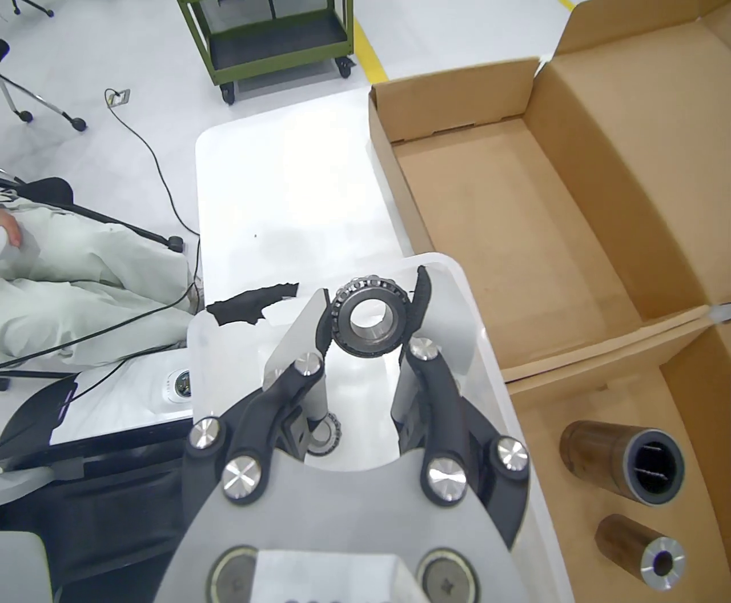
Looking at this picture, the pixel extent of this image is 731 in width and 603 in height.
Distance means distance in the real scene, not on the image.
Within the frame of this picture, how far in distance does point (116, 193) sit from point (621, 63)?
5.034ft

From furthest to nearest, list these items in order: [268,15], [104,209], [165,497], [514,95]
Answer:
[268,15] > [104,209] > [165,497] > [514,95]

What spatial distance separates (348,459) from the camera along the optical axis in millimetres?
236

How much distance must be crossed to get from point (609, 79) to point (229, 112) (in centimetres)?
141.4

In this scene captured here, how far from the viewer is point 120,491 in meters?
0.46

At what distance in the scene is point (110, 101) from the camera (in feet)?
4.28

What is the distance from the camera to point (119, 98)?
130.5 cm

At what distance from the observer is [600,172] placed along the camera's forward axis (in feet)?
0.86

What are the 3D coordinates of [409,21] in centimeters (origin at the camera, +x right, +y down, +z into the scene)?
(29.0, -144.7, 140.5)

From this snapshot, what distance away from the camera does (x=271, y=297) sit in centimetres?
18.9

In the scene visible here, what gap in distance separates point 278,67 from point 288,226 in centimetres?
125.5

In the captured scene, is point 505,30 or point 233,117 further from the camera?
point 505,30

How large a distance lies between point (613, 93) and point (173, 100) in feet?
5.57

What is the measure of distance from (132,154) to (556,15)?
7.878 feet

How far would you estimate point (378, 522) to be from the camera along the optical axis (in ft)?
0.17

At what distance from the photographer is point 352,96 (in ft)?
1.25

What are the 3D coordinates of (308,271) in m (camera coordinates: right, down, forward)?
(-0.053, -0.018, 0.299)

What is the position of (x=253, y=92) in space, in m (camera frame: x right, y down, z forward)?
(-0.488, -0.923, 1.264)

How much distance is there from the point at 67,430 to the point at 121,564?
0.26m

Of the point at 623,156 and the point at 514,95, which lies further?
the point at 514,95

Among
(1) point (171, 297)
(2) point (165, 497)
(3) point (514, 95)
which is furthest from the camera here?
(1) point (171, 297)

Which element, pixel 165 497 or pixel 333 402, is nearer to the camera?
pixel 333 402

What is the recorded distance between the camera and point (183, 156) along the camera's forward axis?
45.03 inches
